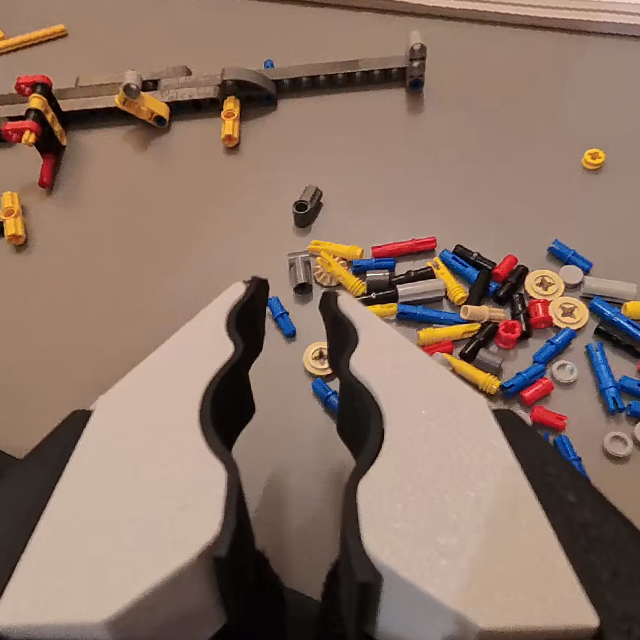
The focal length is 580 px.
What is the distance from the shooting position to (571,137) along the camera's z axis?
0.798ft

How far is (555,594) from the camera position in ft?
0.22

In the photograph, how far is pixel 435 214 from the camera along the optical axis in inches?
8.97

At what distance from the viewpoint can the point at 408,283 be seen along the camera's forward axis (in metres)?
0.21

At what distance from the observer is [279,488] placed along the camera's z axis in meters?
0.18

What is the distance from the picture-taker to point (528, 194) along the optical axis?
230 millimetres

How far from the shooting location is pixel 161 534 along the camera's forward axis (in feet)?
0.23

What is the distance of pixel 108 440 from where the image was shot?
0.09 metres

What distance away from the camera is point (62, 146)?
0.857ft
